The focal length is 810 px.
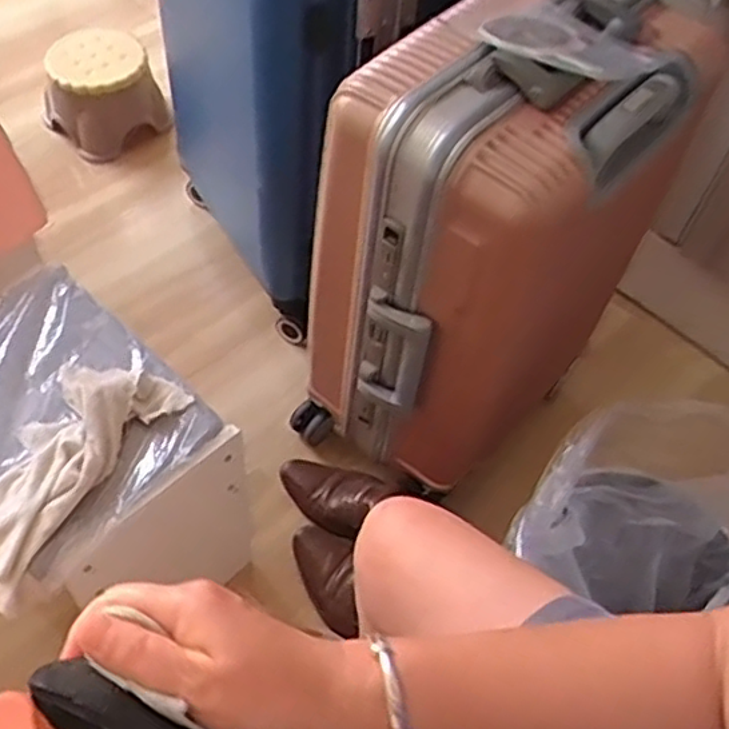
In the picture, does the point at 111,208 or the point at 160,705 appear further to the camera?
the point at 111,208

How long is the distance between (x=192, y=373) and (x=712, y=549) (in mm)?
868

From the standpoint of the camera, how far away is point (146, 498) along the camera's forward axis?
2.480 feet

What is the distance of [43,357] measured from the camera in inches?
33.28

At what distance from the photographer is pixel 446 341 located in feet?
2.919

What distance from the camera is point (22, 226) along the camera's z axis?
1.009 m

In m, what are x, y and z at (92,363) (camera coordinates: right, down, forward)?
(-0.295, -0.001, 0.859)

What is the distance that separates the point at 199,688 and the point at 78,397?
53.6cm

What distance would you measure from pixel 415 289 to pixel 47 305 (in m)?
0.414

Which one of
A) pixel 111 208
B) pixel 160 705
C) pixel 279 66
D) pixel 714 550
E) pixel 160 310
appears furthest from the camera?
pixel 111 208

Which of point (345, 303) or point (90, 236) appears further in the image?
point (90, 236)

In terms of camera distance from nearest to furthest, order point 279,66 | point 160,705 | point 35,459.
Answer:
point 160,705 → point 35,459 → point 279,66

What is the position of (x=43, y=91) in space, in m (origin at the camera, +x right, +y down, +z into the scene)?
(-0.679, -0.576, 1.690)

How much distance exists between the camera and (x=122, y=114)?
163.2 cm

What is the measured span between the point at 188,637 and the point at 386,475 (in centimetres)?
85.7

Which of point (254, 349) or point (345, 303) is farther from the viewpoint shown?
point (254, 349)

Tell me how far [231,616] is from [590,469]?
665mm

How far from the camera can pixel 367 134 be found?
76.4cm

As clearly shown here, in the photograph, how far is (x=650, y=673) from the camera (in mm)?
350

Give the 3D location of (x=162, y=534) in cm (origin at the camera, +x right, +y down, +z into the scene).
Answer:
(-28.2, 23.7, 109.7)

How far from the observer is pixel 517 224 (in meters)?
0.734

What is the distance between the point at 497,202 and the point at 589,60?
0.149m

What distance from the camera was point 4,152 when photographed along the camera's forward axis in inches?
37.75
